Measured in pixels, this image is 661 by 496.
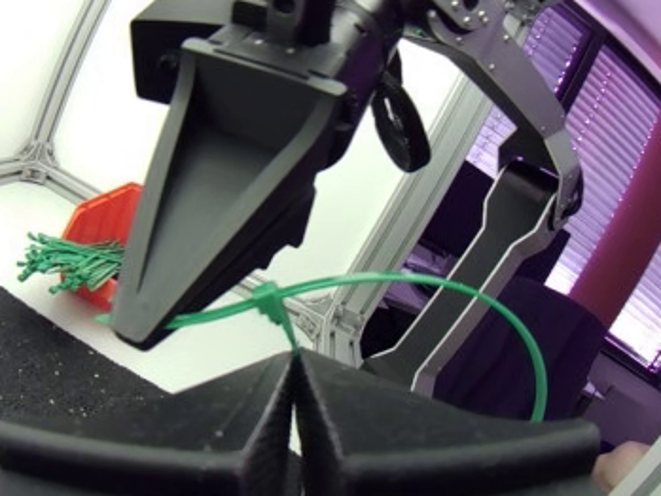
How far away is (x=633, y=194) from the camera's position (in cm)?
194.3

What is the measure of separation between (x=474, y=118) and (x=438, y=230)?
1.237m

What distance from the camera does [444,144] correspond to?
28.81 inches

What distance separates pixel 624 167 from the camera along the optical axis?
2.355 metres

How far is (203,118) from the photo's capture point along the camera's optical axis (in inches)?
4.76

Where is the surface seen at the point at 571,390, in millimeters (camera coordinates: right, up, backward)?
(679, -396, -1021)

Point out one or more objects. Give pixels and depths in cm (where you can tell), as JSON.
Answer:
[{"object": "red box", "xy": [108, 220], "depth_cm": 60.7}, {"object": "cable tie", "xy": [464, 286]}]

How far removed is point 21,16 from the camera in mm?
506

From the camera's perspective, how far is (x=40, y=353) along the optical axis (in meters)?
0.379

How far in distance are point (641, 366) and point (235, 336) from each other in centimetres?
342.2

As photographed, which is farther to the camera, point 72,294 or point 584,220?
point 584,220

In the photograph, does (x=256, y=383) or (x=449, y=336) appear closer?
(x=256, y=383)

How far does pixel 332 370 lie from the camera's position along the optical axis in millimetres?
86

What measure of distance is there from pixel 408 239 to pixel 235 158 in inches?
26.59

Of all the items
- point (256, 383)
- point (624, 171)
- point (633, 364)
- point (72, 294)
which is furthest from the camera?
point (633, 364)

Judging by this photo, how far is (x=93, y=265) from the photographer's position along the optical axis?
0.466 m

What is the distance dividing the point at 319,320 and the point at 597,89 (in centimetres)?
253.6

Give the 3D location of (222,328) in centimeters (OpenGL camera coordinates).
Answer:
(-17.0, -12.8, -65.7)
